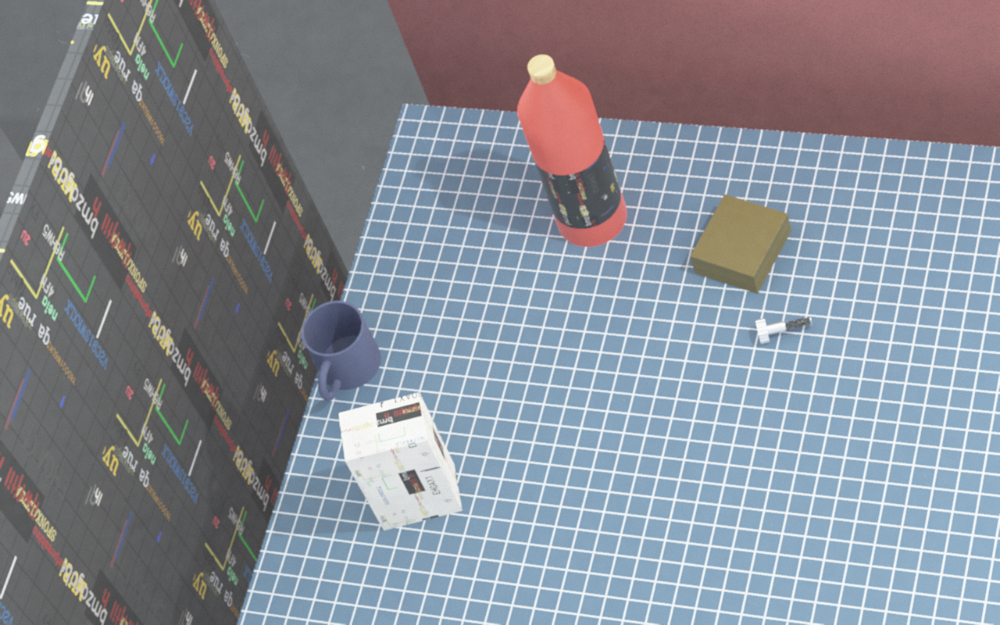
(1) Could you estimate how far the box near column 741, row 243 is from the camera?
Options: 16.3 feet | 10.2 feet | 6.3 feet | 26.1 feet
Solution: 10.2 feet
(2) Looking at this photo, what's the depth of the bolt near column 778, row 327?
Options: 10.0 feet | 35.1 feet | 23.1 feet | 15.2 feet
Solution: 10.0 feet
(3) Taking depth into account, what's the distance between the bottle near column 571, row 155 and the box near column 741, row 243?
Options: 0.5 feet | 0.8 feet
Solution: 0.8 feet
